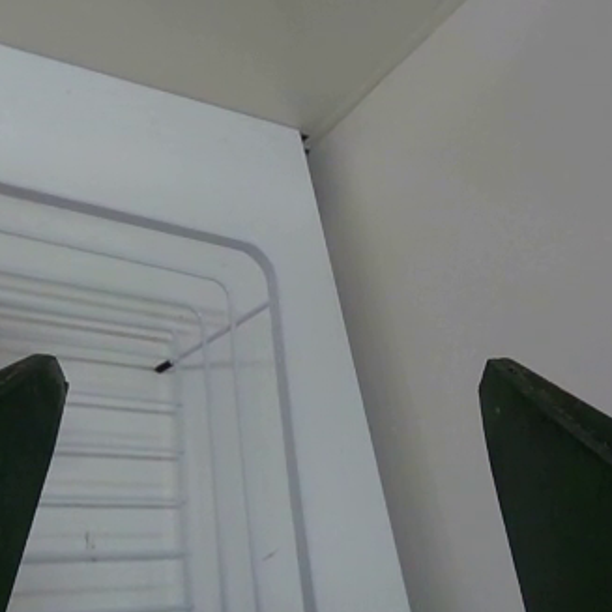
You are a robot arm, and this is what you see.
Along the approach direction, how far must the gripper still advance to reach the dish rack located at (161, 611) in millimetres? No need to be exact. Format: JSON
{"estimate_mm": 41}
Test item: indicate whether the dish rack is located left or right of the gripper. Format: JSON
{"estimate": "left"}
